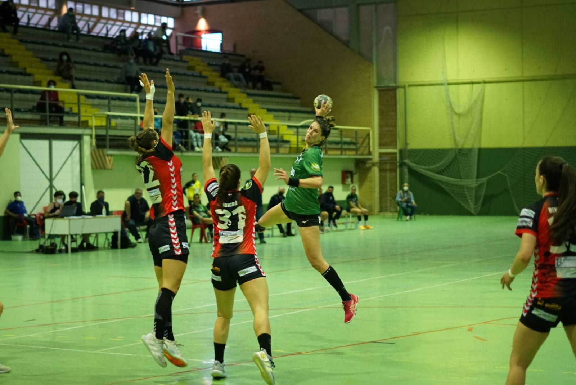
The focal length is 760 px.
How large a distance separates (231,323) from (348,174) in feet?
82.1

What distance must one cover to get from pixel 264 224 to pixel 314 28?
28.3 m

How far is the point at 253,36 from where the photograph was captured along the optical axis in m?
38.3

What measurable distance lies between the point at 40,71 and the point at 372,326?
2174 centimetres

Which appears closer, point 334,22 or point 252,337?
point 252,337

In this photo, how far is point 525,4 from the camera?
31.4 m

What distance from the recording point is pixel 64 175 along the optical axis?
23484 millimetres

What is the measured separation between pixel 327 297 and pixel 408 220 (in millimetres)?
19298

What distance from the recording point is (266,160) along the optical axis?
6.51 meters

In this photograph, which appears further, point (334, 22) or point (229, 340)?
point (334, 22)

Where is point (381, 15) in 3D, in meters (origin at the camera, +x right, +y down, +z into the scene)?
(4.21, -7.96, 34.22)

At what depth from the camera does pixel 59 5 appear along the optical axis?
1375 inches

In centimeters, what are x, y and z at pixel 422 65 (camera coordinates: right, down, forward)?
(592, -559, 3353)

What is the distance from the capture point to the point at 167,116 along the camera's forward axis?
7133mm

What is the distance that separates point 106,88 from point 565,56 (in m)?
18.2

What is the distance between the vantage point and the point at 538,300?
476 centimetres

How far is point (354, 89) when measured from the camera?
116 ft

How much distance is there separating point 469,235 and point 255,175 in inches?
662

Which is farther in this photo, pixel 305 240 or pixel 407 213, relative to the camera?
pixel 407 213

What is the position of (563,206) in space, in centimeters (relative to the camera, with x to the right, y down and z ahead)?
(169, 9, 467)

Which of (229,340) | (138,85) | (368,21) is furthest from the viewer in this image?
(368,21)

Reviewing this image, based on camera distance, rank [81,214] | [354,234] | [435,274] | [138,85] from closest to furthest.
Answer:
[435,274] → [81,214] → [354,234] → [138,85]

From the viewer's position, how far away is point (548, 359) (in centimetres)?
704
